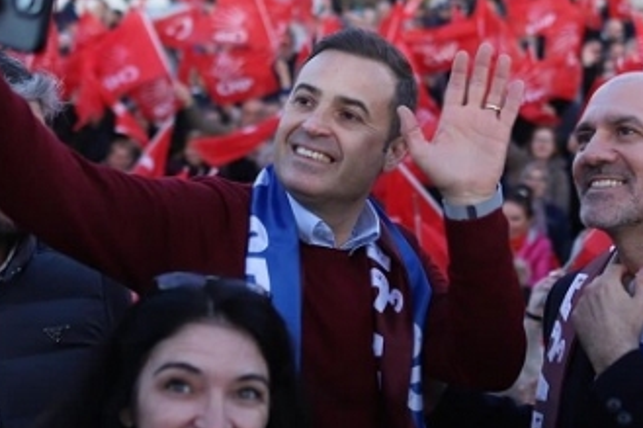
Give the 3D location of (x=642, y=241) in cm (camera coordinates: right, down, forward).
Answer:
(65, 6, 292)

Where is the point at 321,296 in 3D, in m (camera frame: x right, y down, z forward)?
(0.00, 0.15, 2.69)

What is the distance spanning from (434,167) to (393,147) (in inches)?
9.9

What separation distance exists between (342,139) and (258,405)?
0.68 m

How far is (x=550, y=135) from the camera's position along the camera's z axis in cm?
856

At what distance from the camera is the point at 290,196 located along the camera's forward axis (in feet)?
8.98

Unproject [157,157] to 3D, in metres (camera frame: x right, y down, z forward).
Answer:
(-0.83, -0.29, 7.46)

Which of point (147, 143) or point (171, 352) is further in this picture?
point (147, 143)

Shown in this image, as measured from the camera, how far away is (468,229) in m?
2.56

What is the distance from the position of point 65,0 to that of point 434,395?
17769 mm

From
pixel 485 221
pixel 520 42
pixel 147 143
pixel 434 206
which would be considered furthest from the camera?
pixel 520 42

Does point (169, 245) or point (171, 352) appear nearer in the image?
point (171, 352)

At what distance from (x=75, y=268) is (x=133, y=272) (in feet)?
1.27

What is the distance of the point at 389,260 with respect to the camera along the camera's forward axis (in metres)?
2.82

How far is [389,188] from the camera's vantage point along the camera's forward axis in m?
6.23

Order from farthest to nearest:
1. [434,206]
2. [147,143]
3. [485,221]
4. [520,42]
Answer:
[520,42], [147,143], [434,206], [485,221]

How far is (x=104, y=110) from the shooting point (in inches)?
390

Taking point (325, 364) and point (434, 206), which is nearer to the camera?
point (325, 364)

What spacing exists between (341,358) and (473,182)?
1.34ft

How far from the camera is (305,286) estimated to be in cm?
270

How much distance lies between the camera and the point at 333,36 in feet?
9.42

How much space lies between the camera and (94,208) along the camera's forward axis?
243 cm

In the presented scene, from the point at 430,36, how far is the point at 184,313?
9.35 meters
